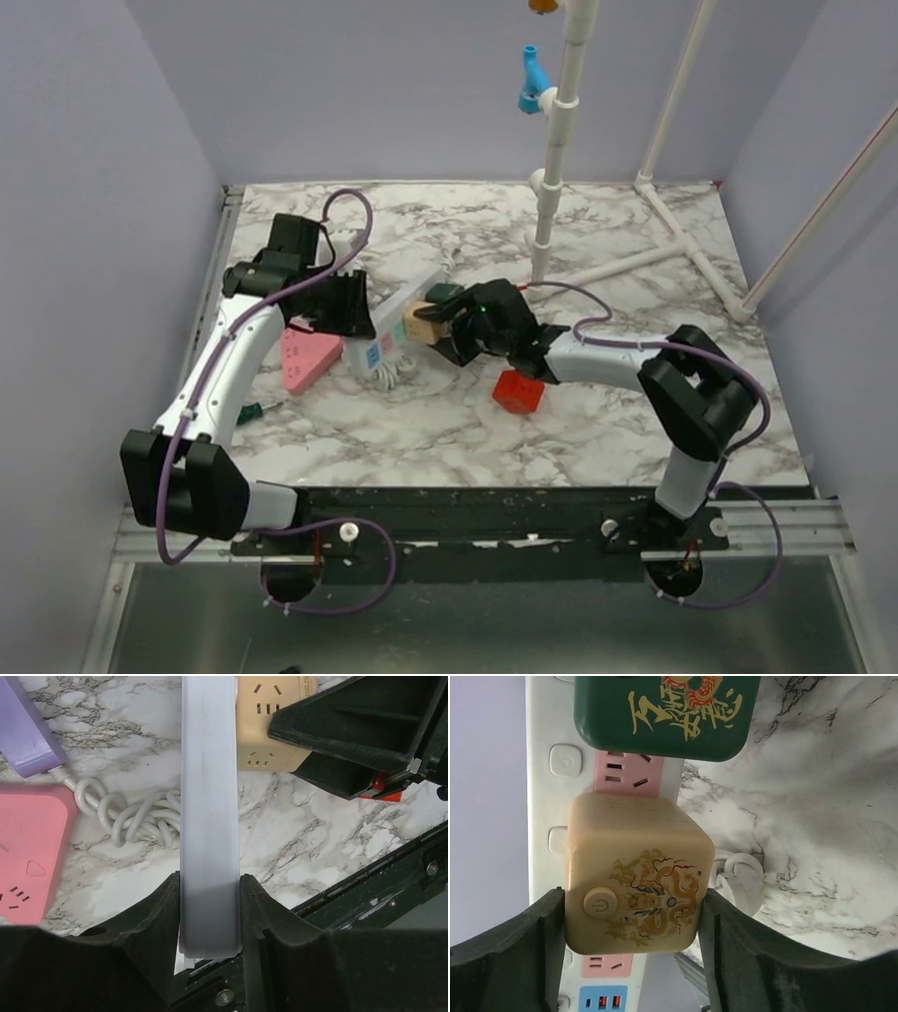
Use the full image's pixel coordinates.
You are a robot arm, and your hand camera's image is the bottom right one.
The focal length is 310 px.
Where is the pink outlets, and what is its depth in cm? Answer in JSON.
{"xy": [631, 776], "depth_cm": 14.5}
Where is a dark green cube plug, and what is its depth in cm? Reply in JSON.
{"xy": [666, 709], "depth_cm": 10.1}
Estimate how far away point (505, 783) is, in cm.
58.6
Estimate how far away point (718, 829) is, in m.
0.260
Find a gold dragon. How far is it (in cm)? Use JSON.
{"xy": [639, 873], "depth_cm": 11.3}
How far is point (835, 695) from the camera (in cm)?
12.6
